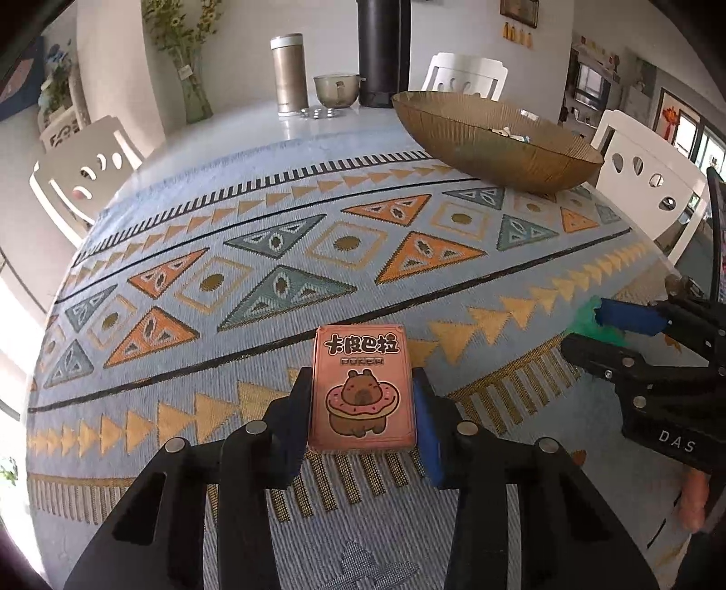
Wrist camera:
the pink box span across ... 3.8 centimetres
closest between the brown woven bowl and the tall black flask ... the brown woven bowl
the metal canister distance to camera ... 45.5 centimetres
